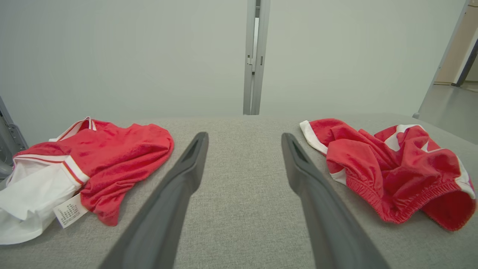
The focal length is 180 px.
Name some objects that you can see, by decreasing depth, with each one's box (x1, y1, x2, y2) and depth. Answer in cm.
- red and white shirt: [0, 117, 174, 244]; 25.1 cm
- red and white shirt: [300, 119, 476, 231]; 23.0 cm

